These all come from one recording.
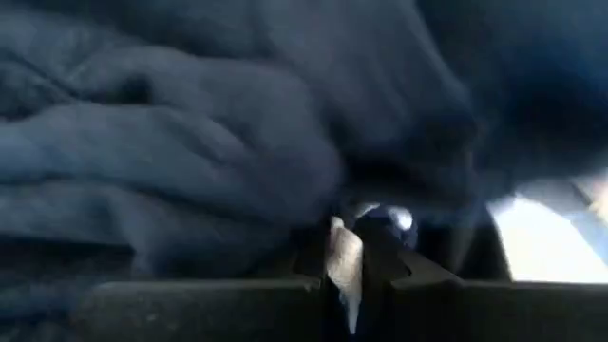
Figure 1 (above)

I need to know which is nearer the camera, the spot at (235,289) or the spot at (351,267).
the spot at (235,289)

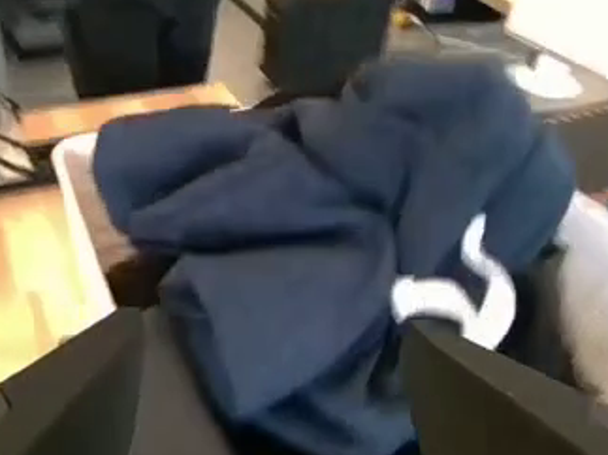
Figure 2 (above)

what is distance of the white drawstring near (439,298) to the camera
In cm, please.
26.5 cm

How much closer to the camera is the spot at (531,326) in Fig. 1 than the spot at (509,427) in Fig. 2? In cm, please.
4.0 cm

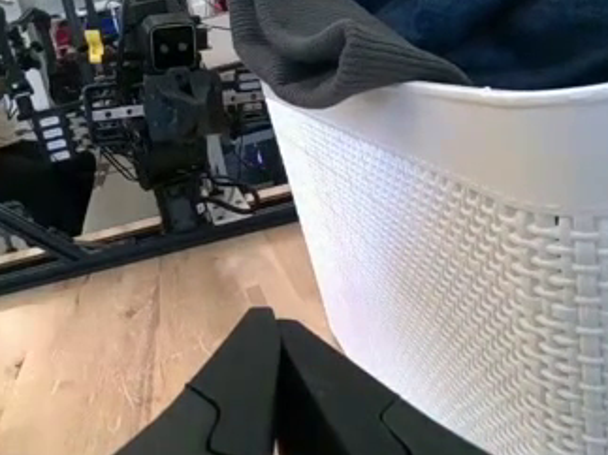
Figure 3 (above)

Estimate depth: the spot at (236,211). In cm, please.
77.5 cm

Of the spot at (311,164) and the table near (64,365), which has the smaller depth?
the spot at (311,164)

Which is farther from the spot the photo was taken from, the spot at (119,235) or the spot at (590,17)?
the spot at (119,235)

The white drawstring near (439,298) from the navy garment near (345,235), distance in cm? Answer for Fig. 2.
4.7 cm

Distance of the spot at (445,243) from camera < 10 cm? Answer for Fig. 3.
no

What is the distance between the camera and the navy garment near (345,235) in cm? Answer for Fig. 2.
27.3 cm

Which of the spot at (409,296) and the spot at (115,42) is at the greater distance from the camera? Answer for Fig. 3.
the spot at (115,42)

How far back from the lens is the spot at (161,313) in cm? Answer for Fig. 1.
3.6 cm

